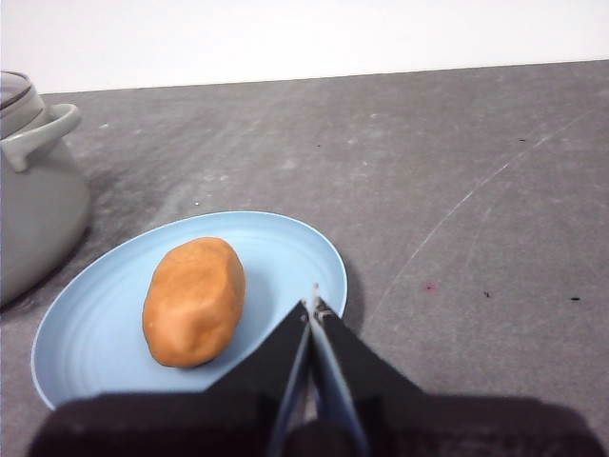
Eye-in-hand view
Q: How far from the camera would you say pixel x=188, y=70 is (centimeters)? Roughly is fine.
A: 82 centimeters
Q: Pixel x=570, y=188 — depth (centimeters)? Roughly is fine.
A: 38 centimeters
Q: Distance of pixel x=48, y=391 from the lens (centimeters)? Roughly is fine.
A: 24 centimeters
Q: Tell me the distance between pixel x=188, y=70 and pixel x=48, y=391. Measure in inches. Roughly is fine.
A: 28 inches
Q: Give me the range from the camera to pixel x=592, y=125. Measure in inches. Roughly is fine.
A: 19 inches
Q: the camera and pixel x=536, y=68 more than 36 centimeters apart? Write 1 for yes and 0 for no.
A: 1
